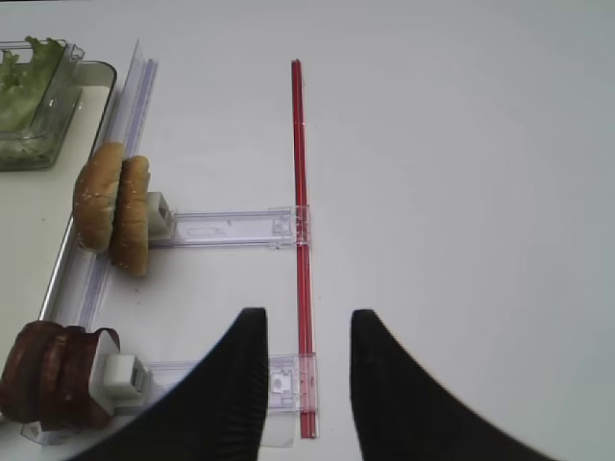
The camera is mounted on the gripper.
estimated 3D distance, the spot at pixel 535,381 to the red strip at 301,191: 23.1 centimeters
